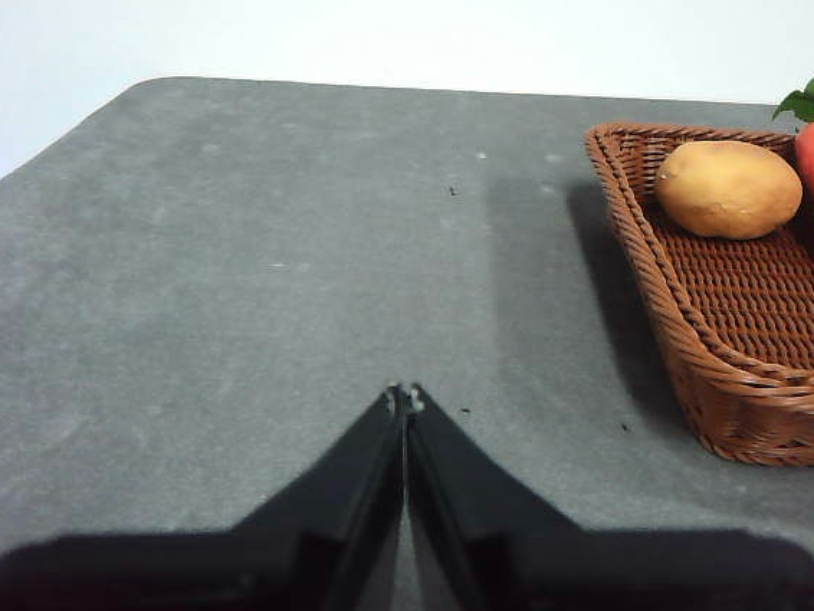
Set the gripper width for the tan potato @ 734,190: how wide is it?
61 millimeters.
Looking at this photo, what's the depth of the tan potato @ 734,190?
392 millimeters.
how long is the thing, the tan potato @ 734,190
86 millimeters.
